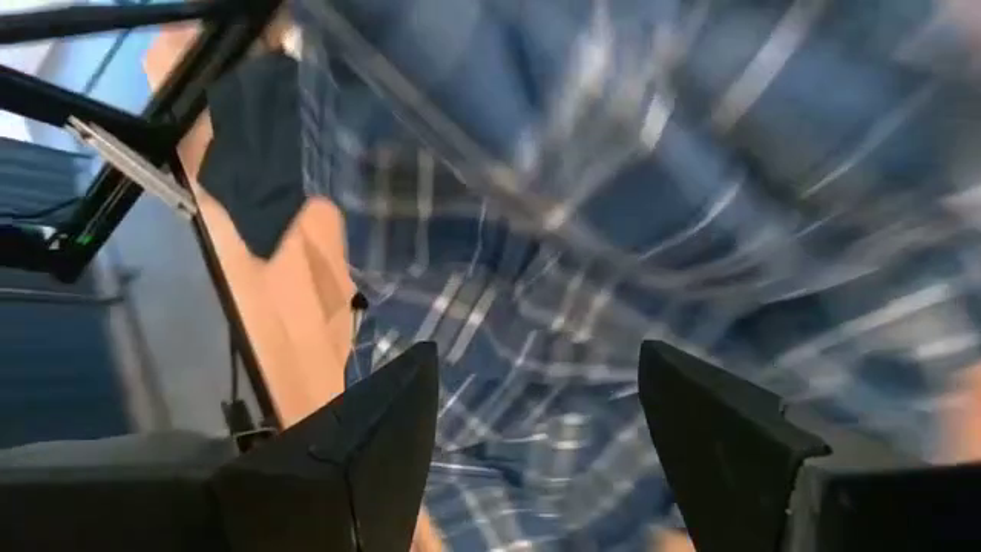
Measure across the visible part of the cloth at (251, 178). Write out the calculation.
Physical span ~ 20.8 cm
Opposite edges: (244, 63), (256, 254)
Span in the image = sqrt((256 - 244)**2 + (254 - 63)**2) = 191 px
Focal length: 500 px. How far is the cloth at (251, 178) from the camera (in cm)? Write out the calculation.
Depth = focal length * physical span / span in the image = 500 * 20.8 / 191 = 54.5 cm
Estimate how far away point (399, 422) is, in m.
0.075
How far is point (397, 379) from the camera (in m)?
0.083
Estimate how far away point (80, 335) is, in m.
2.107
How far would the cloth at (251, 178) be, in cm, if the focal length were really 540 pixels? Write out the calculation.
Depth = focal length * physical span / span in the image = 540 * 20.8 / 191 = 58.8 cm
